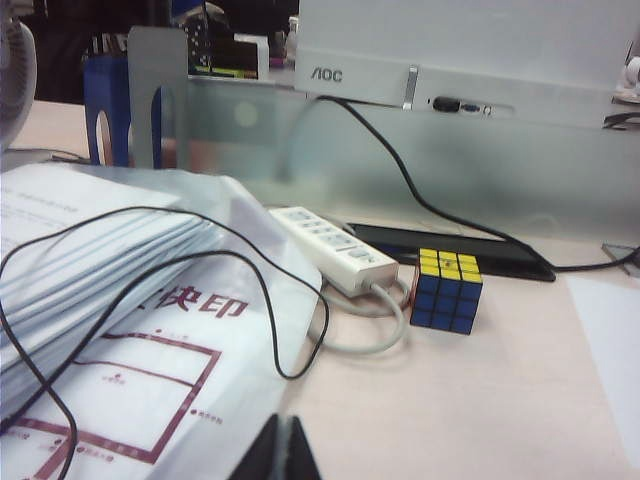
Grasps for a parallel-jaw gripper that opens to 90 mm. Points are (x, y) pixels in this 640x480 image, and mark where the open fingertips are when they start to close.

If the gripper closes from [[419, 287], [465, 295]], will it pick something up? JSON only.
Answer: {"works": false, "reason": "too_narrow"}

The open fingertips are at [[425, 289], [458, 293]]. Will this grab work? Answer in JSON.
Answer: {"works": false, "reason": "too_narrow"}

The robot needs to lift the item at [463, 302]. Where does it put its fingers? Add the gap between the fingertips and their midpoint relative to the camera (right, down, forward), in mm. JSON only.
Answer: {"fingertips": [[402, 285], [482, 297]], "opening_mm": 78, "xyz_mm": [112, 50, 449]}

